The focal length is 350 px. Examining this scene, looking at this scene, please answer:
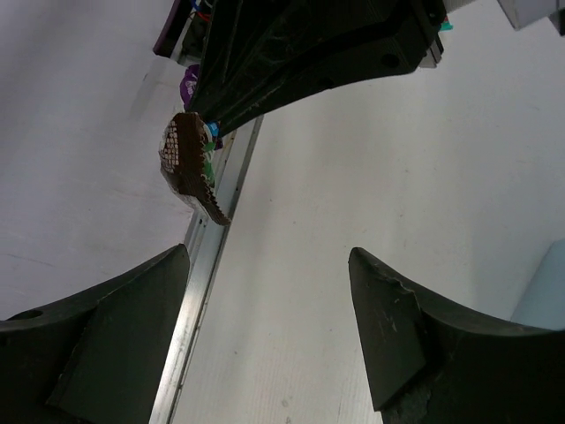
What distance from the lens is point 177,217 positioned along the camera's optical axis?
374 mm

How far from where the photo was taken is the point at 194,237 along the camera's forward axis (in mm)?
377

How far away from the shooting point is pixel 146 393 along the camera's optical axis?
10.5 cm

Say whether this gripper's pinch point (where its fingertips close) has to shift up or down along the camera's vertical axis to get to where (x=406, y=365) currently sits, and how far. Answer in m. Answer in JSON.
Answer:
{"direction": "down", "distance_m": 0.019}

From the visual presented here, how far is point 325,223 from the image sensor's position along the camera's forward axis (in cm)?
40.9

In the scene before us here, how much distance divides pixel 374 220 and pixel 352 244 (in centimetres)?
4.5

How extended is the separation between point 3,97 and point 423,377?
50.6 cm

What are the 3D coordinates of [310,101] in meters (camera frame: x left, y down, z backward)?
(-0.037, -0.158, -0.469)

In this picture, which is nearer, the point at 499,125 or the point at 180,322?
the point at 180,322

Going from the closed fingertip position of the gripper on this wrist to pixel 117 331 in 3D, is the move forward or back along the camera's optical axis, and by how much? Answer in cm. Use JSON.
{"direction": "back", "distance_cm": 6.2}

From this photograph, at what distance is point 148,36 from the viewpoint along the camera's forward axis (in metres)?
0.463

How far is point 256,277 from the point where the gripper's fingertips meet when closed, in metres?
0.228

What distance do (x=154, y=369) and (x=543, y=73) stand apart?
29.28 inches

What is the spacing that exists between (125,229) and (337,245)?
233 millimetres

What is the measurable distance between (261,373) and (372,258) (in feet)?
0.845

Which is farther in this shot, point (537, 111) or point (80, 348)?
point (537, 111)

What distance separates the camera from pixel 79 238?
35.0 centimetres

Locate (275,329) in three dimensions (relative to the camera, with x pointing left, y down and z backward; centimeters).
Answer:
(0.7, 11.6, -35.6)

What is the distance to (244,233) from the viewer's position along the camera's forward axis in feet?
1.267

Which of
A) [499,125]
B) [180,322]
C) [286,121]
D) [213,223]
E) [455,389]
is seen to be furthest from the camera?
[499,125]

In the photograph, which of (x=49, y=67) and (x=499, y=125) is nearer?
(x=49, y=67)

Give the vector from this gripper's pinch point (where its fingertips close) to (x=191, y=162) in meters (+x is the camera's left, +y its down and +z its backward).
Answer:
(0.036, -0.041, -0.009)

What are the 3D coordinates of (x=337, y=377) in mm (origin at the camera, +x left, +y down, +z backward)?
(-56, 164, -351)

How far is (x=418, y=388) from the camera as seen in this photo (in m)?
0.076

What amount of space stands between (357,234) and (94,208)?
0.295 metres

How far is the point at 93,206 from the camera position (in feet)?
1.194

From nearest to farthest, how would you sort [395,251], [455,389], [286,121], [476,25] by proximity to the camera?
[455,389] → [395,251] → [286,121] → [476,25]
